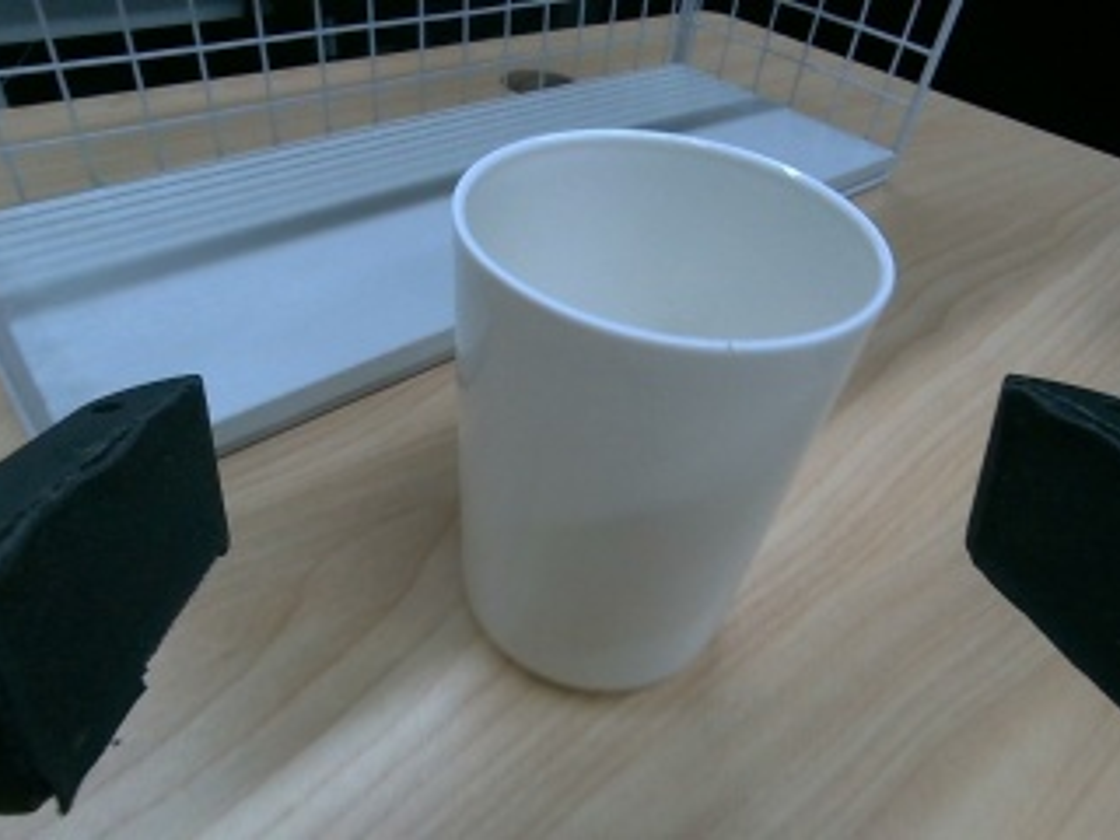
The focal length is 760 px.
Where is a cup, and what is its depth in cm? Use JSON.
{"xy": [666, 404], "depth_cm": 11.2}
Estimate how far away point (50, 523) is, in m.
0.061
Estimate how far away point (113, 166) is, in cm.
34.2
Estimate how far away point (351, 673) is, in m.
0.172
